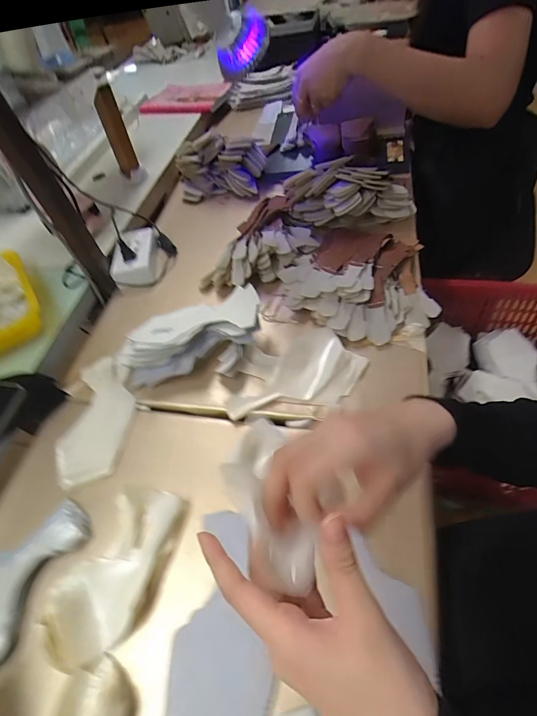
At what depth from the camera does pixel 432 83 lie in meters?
0.58

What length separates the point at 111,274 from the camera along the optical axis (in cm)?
68.6

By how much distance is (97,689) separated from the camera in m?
0.35

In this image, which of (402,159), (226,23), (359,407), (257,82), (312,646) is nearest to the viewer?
(312,646)

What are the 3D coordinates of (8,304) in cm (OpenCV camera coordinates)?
(-43.6, -9.0, 63.8)

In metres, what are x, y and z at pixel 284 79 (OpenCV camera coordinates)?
(0.048, -0.837, 1.141)

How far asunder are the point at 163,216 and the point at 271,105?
57.7cm

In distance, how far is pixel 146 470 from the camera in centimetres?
49.0

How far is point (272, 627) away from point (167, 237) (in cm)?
69.4

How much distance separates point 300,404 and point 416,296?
242 millimetres

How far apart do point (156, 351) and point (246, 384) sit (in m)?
0.13

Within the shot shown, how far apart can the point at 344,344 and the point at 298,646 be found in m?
0.39

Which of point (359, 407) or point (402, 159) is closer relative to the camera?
point (359, 407)

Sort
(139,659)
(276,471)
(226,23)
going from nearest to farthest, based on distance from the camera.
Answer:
(276,471), (139,659), (226,23)

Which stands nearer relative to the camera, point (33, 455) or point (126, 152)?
point (33, 455)

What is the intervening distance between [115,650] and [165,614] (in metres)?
0.05

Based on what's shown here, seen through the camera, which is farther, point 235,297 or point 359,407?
point 235,297

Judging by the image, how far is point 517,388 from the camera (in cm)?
75.2

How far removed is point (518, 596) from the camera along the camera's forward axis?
1.439ft

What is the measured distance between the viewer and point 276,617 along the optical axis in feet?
0.66

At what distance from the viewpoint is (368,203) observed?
0.65 meters

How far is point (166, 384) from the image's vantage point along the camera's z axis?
545 millimetres

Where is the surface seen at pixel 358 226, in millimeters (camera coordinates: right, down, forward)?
(161, -234, 677)
